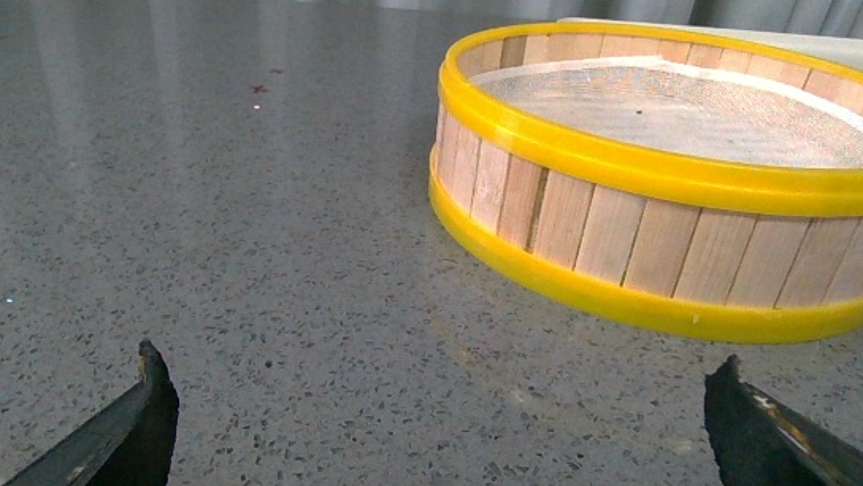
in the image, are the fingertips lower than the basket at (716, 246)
yes
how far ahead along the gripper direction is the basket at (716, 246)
10.8 cm
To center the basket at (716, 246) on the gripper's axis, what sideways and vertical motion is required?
10.5 cm right / 3.2 cm down
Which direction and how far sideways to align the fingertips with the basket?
10.5 cm right
